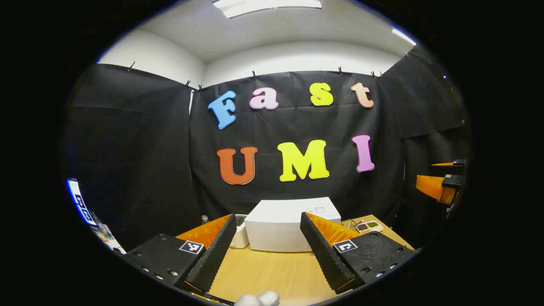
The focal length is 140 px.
Of the divided dish located at (369, 226) and the spot at (356, 107), the camera is farther from the spot at (356, 107).
By my estimate, the white microwave oven located at (289, 225) is 44 cm from the camera.
By my estimate, the small white appliance located at (240, 233) is 51 cm from the camera.
The 3D distance between the white microwave oven located at (289, 225) and the small white appliance located at (240, 233) comes to 24 cm.
